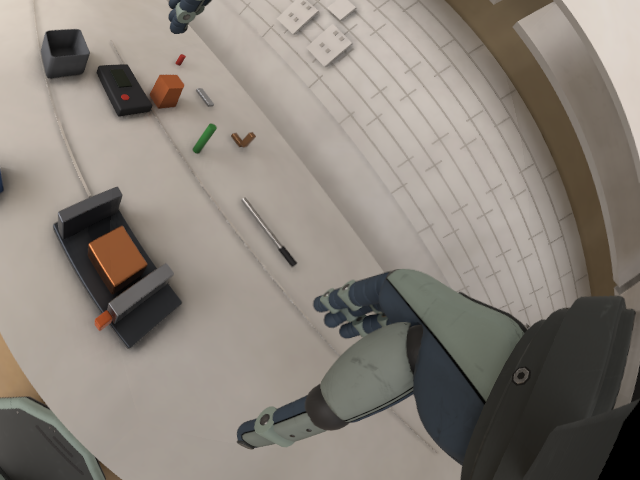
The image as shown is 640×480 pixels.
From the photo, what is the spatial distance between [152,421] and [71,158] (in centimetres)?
33.7

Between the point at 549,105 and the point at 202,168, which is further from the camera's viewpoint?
the point at 549,105

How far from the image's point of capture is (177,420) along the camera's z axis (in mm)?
214

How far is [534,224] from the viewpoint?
36.29 inches

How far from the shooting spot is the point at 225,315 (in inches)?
13.07

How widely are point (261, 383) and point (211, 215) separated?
25.9cm

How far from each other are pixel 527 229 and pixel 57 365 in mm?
1434

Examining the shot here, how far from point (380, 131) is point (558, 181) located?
829 mm

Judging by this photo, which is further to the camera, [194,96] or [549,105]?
[549,105]

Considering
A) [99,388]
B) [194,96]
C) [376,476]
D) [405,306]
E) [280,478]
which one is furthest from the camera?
[194,96]

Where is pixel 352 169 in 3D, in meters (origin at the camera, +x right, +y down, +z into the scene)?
(0.146, -0.317, 1.166)

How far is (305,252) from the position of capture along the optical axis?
1.723ft

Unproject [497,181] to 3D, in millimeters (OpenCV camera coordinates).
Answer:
(741, -244, 928)

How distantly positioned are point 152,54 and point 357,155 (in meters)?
0.895

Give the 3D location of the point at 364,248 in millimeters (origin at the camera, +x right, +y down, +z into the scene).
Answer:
(122, 23, 725)

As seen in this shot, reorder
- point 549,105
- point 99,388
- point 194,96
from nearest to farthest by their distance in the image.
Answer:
1. point 99,388
2. point 194,96
3. point 549,105

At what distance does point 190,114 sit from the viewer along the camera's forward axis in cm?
45.4

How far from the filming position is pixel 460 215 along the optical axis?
3.454 ft

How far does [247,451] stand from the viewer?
0.811 ft

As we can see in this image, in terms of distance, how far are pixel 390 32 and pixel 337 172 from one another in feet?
2.228

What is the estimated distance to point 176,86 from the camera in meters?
0.382

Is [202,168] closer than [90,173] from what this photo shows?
No

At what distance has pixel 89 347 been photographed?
7.22 inches
